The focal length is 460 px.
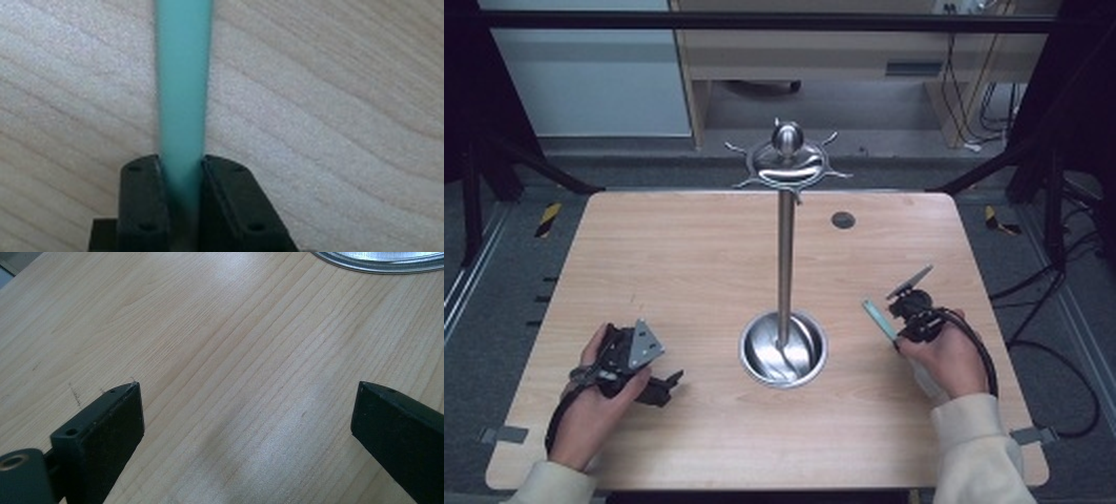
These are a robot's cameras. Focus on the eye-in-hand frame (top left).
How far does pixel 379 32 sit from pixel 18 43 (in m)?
0.087

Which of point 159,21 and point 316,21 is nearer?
point 159,21

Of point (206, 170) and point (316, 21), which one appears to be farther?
point (316, 21)

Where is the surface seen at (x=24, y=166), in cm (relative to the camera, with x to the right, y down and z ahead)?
(-4.7, 0.9, 10.4)

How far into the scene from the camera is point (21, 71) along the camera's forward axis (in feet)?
0.342

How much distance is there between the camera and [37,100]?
4.12 inches

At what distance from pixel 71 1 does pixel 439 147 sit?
0.315 feet

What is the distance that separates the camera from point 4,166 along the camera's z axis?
0.337 feet

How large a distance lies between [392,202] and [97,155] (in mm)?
73

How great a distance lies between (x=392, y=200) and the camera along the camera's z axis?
0.121m

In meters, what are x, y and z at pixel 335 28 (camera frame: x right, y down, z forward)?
(0.026, -0.023, 0.119)

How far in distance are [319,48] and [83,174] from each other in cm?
6.5

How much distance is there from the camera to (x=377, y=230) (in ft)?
0.393

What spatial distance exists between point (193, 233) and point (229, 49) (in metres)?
0.046

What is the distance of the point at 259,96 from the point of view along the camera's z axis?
0.115m

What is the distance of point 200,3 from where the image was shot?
0.089 metres

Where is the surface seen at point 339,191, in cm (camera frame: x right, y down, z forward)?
(2.8, 1.6, 11.8)

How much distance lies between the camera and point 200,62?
0.096 metres

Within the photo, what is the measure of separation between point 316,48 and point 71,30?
59 mm

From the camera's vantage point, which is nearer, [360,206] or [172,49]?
[172,49]

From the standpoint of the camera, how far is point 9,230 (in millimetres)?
102
